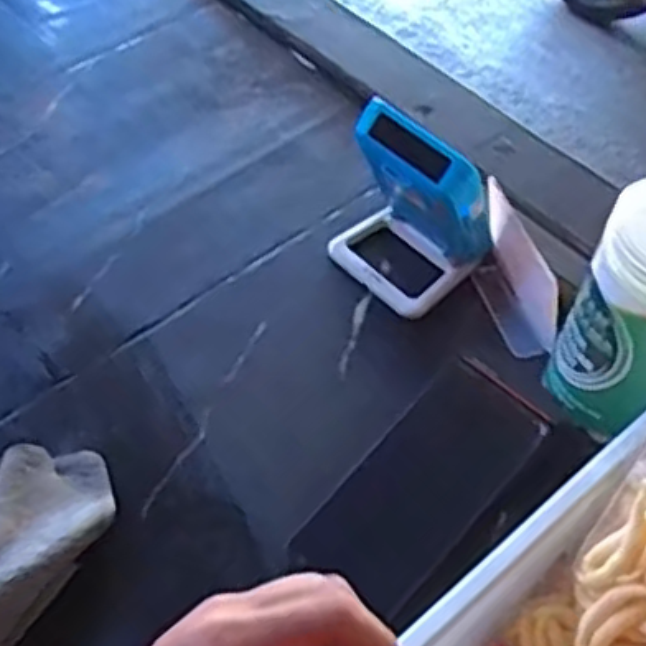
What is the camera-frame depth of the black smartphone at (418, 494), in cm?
59.6
